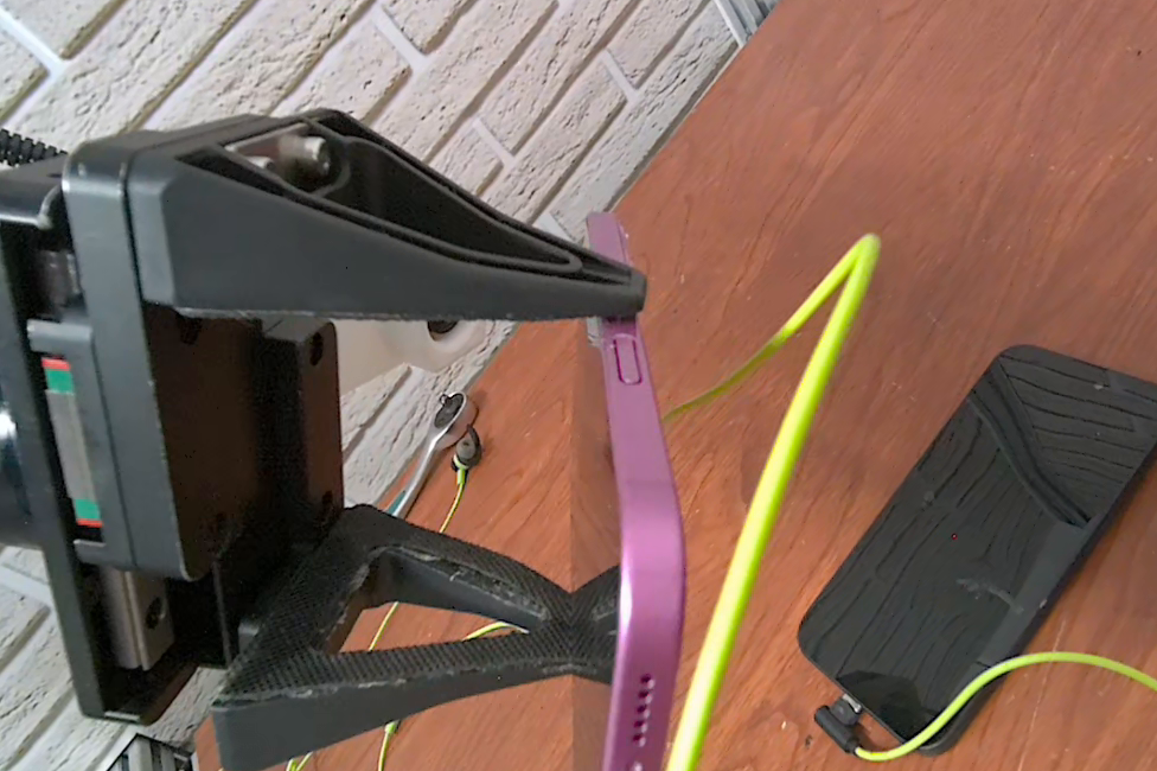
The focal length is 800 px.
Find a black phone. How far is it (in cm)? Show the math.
Pixel: (948, 584)
Endpoints: (834, 739), (1109, 368)
Span in pixels = sqrt((1109 - 834)^2 + (739 - 368)^2) = 462 px
Actual span ≈ 15.8 cm
Distance = focal length * actual span / span in pixels = 800 * 15.8 / 462 = 27.4 cm
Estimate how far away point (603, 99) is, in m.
0.646
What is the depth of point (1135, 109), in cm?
35.6
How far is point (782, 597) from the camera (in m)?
0.326
